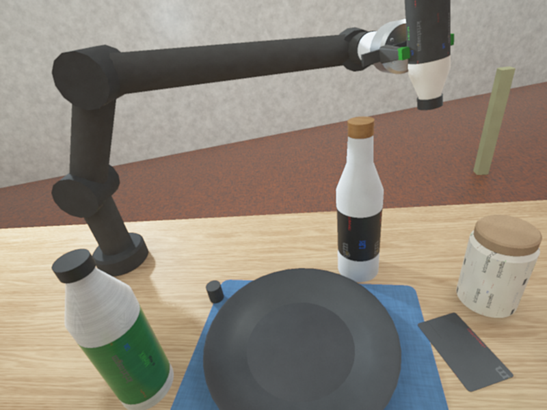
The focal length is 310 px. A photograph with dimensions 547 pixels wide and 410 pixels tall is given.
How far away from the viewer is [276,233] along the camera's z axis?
1.918ft

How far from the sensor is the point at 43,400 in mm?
368

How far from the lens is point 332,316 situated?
40.9 cm

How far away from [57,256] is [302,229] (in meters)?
0.480

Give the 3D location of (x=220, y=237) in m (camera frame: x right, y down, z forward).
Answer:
(-0.101, 0.062, 0.596)

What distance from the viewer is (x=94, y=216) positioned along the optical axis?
0.492 meters

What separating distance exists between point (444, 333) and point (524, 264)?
4.62 inches

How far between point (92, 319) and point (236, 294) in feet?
0.649

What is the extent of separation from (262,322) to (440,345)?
8.46 inches

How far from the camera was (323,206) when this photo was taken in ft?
6.932

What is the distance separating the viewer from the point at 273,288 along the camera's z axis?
450mm

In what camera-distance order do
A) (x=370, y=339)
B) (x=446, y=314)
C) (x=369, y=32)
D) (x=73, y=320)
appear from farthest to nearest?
(x=369, y=32) > (x=446, y=314) > (x=370, y=339) > (x=73, y=320)

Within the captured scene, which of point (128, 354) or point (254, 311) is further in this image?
point (254, 311)

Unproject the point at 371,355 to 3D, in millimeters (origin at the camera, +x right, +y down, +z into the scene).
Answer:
(110, 169, 352)

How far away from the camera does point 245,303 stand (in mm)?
432

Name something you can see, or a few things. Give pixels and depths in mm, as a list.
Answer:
- bottle (429,49): 354 mm
- jar (498,264): 340 mm
- cap (215,292): 447 mm

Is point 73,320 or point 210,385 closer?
point 73,320

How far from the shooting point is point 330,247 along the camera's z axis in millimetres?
531
